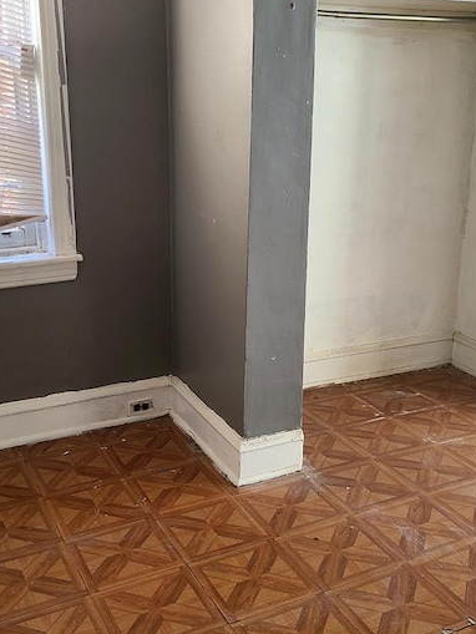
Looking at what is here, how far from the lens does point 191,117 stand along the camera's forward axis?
2.83 metres

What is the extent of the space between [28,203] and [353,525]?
1.60m

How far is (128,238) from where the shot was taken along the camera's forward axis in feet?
10.0

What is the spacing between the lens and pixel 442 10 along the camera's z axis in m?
3.30

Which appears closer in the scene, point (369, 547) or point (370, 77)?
point (369, 547)

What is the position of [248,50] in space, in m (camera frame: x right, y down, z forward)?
(0.03, -0.81, 2.40)

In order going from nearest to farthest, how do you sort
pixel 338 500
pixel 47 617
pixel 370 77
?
1. pixel 47 617
2. pixel 338 500
3. pixel 370 77

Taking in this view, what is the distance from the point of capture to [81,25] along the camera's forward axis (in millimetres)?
2755

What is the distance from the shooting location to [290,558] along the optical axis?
7.76 feet

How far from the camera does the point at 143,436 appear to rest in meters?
3.12

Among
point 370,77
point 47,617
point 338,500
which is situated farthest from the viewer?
point 370,77

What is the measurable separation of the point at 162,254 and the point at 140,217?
0.58ft

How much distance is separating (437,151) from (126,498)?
82.1 inches

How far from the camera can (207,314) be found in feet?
9.50

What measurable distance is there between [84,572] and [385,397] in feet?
5.52

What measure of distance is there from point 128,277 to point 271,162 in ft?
2.82

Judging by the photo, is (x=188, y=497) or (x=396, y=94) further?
(x=396, y=94)

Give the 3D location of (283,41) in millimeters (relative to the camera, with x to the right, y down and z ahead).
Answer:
(140, -847, 2412)

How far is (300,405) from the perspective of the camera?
2810mm

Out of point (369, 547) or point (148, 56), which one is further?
point (148, 56)

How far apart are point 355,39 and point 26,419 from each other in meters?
2.02

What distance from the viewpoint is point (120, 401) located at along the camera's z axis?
3.19 metres

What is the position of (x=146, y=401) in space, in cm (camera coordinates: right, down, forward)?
(-38, 35, 324)
